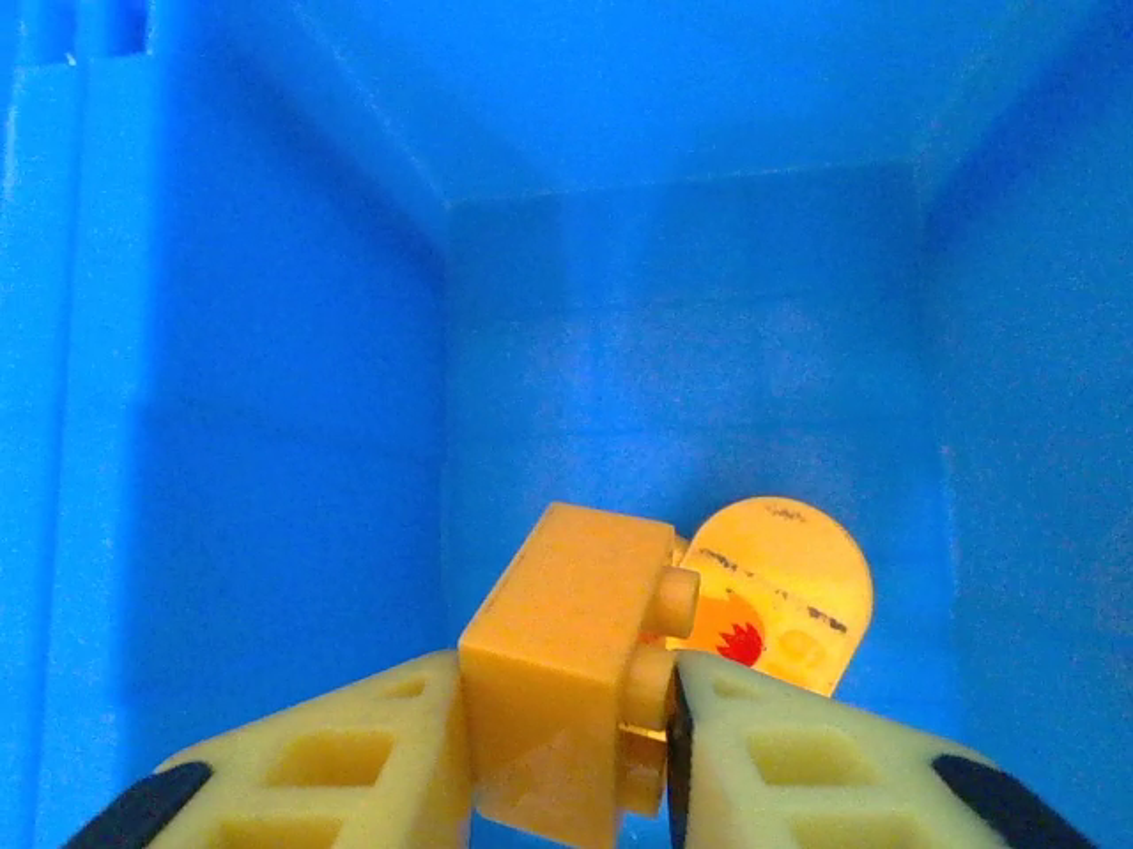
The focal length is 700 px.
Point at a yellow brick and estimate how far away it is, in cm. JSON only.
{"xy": [565, 655], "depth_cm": 7.8}
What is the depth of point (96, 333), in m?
0.085
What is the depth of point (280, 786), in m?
0.062
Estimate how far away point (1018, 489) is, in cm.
13.4
